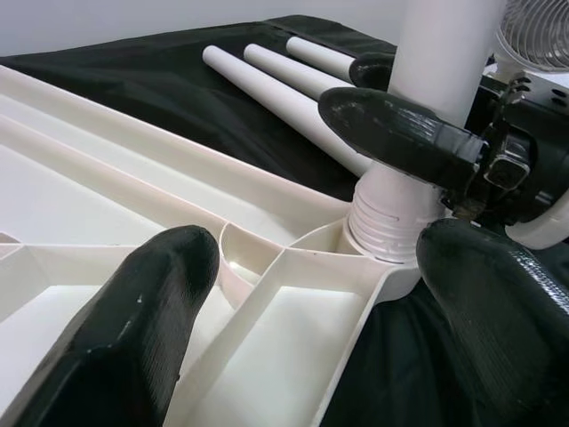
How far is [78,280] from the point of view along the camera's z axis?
19.0 centimetres

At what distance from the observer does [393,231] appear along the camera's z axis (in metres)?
0.183

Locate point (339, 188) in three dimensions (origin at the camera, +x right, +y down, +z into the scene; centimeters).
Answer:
(4.2, -2.1, 29.7)

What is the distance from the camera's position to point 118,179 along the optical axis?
10.27 inches

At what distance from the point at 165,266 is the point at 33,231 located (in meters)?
0.205

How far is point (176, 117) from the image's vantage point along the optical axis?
0.353 metres

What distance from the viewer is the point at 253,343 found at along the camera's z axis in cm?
16.9

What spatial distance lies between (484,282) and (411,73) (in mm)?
109

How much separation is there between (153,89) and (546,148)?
378 millimetres

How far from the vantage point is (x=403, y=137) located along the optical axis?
13.1cm

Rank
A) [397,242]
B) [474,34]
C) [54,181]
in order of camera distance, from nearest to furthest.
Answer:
1. [474,34]
2. [397,242]
3. [54,181]

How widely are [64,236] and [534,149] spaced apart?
25.5cm

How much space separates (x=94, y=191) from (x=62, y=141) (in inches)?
2.90

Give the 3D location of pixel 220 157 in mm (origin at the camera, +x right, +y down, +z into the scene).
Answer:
(-53, -43, 278)

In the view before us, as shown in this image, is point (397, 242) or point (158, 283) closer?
point (158, 283)

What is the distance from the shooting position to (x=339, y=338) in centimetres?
17.6

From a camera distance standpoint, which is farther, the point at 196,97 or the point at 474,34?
the point at 196,97

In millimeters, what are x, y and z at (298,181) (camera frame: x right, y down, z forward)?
(8, -26, 298)

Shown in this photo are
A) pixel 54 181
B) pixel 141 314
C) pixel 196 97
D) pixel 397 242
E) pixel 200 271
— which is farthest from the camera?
pixel 196 97

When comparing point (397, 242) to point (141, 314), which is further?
point (397, 242)

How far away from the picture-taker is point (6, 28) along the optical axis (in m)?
0.435

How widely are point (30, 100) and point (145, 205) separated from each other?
0.187 meters

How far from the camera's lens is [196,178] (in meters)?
0.281
